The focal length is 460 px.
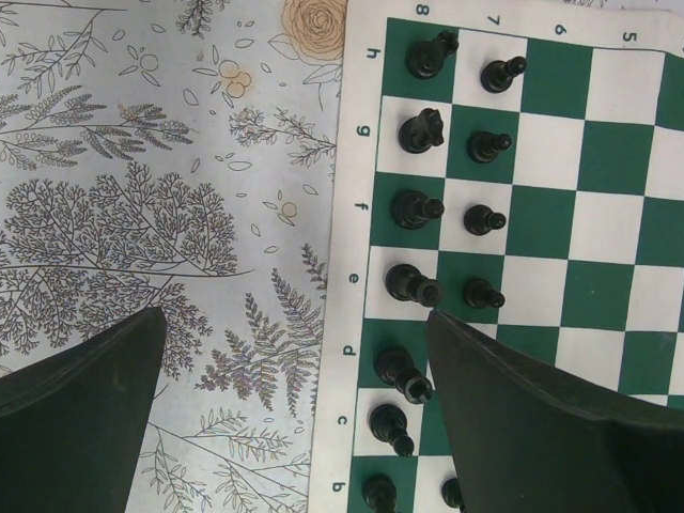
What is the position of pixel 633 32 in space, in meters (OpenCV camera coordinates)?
(0.151, -0.117, 0.252)

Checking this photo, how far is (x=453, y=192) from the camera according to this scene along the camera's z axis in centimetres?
23.9

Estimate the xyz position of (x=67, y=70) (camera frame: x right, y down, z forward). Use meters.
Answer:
(-0.125, -0.085, 0.198)

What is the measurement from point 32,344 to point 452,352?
193mm

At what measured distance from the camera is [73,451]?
0.276 feet

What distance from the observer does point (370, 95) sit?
8.93 inches

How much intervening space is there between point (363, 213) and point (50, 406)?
0.174 m

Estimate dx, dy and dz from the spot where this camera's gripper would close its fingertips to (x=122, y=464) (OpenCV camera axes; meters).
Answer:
(-0.039, 0.031, -0.040)

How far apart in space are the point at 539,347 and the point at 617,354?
0.156 feet

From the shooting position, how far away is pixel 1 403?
0.069 metres

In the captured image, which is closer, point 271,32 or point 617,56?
point 271,32

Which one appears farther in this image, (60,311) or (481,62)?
(481,62)

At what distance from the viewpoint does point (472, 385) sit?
112 millimetres

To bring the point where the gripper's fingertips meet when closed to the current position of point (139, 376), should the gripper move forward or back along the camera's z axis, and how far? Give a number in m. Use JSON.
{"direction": "back", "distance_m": 0.029}

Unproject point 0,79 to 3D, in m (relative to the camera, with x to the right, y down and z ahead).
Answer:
(-0.153, -0.080, 0.193)

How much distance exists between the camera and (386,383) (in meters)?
0.236

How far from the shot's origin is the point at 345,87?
22.4 cm

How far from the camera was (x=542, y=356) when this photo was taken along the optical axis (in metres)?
0.258

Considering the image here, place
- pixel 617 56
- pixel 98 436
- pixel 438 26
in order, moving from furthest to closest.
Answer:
pixel 617 56 > pixel 438 26 > pixel 98 436

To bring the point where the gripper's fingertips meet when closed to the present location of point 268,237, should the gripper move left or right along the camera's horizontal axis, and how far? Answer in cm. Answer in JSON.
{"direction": "left", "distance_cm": 2.1}

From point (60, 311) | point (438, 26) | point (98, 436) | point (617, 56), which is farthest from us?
point (617, 56)

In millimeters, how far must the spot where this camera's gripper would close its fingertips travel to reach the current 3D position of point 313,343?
87

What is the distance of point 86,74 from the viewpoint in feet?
0.657

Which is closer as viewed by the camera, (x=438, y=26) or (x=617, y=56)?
(x=438, y=26)

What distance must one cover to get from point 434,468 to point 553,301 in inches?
4.34

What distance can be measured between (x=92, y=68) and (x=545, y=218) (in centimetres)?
23.6

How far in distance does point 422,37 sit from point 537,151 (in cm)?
8.3
